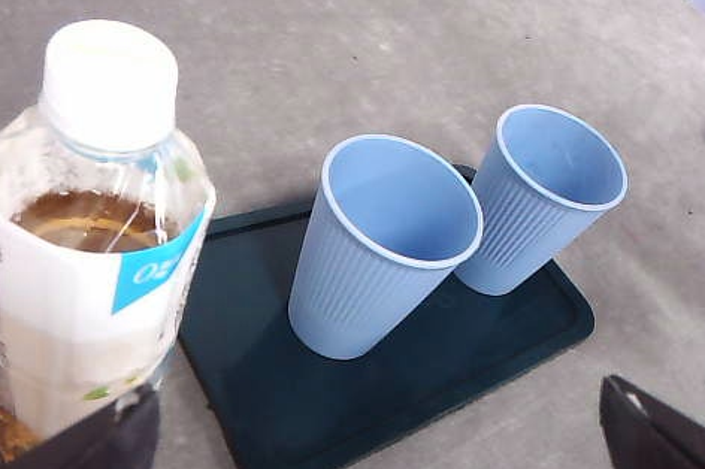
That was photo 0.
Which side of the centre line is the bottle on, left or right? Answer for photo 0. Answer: left
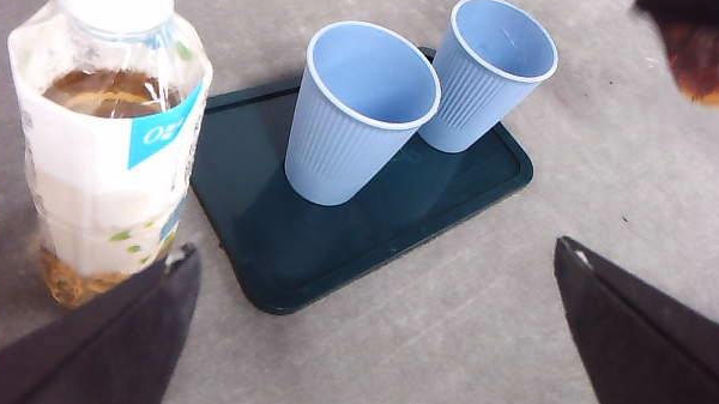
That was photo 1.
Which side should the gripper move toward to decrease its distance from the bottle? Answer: left
